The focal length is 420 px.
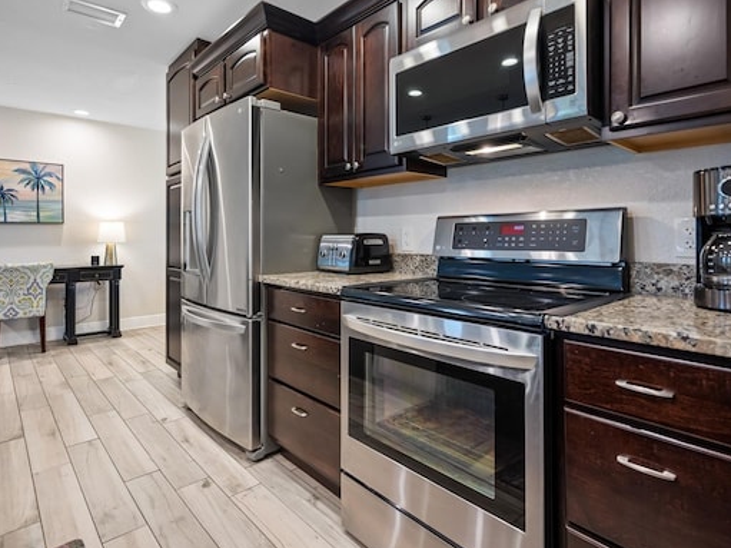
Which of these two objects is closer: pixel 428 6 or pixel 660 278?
pixel 660 278

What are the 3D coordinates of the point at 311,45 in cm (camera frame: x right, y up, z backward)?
(-30, 125, -228)

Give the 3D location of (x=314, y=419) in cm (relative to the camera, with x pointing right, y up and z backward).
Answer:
(-23, -64, -189)

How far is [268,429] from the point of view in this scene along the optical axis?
7.14 feet

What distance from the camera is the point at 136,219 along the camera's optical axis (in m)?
5.25

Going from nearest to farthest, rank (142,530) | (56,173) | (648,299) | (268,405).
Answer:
(648,299), (142,530), (268,405), (56,173)

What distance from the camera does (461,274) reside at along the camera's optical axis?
1889mm

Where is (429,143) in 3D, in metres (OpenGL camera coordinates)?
(0.25, 0.52, -1.67)

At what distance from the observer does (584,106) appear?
1257 mm

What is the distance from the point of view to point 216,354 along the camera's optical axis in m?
2.34

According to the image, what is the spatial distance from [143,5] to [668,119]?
8.94ft

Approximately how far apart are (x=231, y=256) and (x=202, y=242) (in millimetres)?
309

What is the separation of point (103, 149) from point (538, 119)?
5.23 m

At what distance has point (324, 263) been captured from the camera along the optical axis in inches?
89.7

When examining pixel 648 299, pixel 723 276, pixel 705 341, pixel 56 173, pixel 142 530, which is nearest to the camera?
pixel 705 341

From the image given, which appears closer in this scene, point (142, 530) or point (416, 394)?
point (416, 394)

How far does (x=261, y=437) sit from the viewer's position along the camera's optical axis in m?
2.17

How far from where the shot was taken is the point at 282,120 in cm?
217

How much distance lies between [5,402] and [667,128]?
4016 mm

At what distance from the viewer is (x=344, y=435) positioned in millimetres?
1681

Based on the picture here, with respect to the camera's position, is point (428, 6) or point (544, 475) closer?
point (544, 475)

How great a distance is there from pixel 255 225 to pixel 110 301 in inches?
139

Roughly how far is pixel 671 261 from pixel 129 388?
3.46 meters
